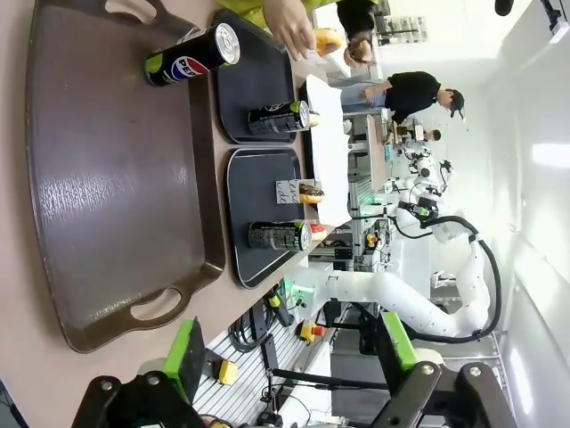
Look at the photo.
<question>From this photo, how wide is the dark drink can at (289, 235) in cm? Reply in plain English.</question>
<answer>Around 5.1 cm across.</answer>
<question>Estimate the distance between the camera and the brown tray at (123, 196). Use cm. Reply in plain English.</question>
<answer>33.4 cm or so.</answer>
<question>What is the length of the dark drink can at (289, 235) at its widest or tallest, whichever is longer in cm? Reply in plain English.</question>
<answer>It measures roughly 12.2 cm.</answer>
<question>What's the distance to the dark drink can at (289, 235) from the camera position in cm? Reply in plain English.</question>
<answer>Approximately 59.6 cm.</answer>
